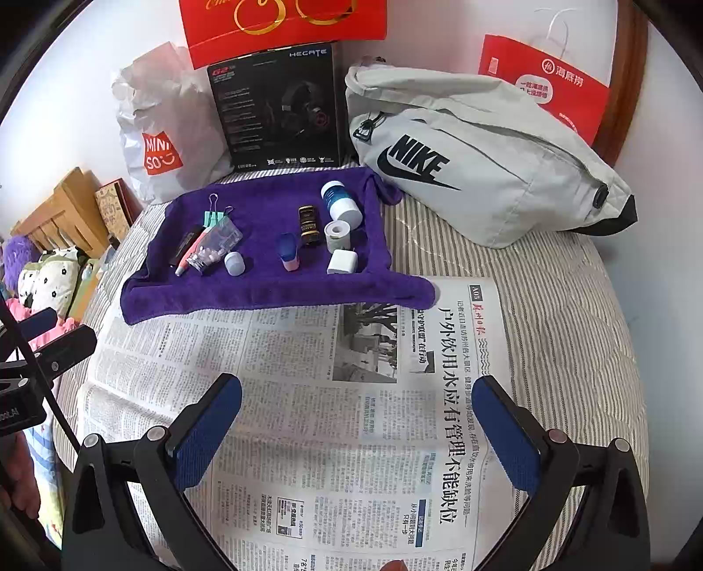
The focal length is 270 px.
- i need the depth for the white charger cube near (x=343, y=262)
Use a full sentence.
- The white charger cube near (x=343, y=262) sits 28.0 cm from the camera.
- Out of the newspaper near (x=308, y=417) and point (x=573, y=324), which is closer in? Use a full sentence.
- Between the newspaper near (x=308, y=417) and point (x=573, y=324), the one that comes first in depth is the newspaper near (x=308, y=417).
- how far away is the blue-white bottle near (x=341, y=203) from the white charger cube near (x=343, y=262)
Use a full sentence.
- From the white charger cube near (x=343, y=262) to the blue-white bottle near (x=341, y=203) it is 9.0 cm.
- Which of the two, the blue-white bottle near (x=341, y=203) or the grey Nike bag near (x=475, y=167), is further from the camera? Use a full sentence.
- Between the blue-white bottle near (x=341, y=203) and the grey Nike bag near (x=475, y=167), the one lying at greater depth is the blue-white bottle.
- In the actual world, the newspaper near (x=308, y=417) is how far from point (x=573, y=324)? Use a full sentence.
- A string stretched from the newspaper near (x=308, y=417) to point (x=573, y=324) would measure 32.8 cm.
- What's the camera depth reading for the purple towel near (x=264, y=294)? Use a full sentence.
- Seen from the camera, the purple towel near (x=264, y=294) lies at a depth of 27.0 cm.
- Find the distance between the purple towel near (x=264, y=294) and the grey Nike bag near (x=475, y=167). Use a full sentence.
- Going straight from the purple towel near (x=264, y=294) to the grey Nike bag near (x=475, y=167) covers 27.4 cm.
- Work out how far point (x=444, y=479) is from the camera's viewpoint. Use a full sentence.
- From the viewpoint of this photo, point (x=444, y=479) is 18.3 cm away.
